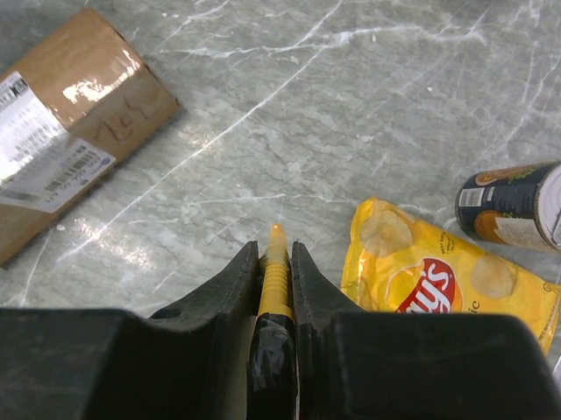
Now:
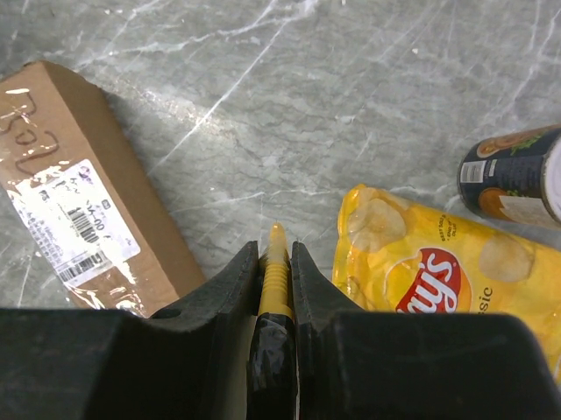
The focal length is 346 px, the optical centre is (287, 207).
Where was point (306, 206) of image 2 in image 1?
[322, 211]
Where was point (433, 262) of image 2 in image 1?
[433, 272]
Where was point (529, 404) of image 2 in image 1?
on the gripper
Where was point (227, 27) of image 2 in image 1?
[271, 44]
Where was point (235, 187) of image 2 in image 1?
[260, 186]
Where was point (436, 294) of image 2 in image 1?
[433, 301]
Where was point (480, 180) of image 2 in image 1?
[478, 204]
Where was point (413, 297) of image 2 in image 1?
[412, 302]
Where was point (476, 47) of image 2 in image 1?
[480, 93]
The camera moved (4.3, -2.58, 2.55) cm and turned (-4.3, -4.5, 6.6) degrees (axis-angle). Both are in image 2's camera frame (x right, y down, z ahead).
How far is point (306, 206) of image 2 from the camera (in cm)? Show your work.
Same point in image 1: (322, 211)
Lens distortion: small
Without the rotation = (322, 211) rotated by (4.3, 4.5, -6.6) degrees = (349, 179)
Disparity in x = 349 - 306 = 43 px
Pixels from centre = 349 - 287 = 62 px
Depth = (focal length * move right - pixels from centre * move ahead) / disparity = (346 * 4.3 - 62 * 2.55) / 43 = (1487.8 - 158.1) / 43 = 1329.7 / 43 = 30.9 cm
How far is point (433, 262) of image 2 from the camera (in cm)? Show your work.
Same point in image 1: (433, 272)
Lens distortion: small
Without the rotation = (433, 272) rotated by (4.3, 4.5, -6.6) degrees = (470, 228)
Disparity in x = 470 - 433 = 37 px
Pixels from centre = 470 - 287 = 183 px
Depth = (focal length * move right - pixels from centre * move ahead) / disparity = (346 * 4.3 - 183 * 2.55) / 37 = (1487.8 - 466.65) / 37 = 1021.15 / 37 = 27.6 cm
